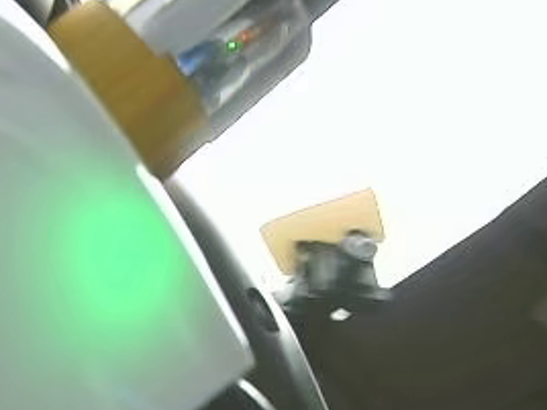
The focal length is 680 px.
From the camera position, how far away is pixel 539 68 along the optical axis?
0.58 m

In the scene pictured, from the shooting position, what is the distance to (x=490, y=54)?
21.08 inches

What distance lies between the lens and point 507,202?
67.5 centimetres

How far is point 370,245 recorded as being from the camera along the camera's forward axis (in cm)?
30.9

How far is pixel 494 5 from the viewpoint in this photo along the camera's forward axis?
0.51m

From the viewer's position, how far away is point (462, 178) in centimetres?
61.1

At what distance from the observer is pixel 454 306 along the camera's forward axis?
2.11 m

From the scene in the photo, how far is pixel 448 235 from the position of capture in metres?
0.65
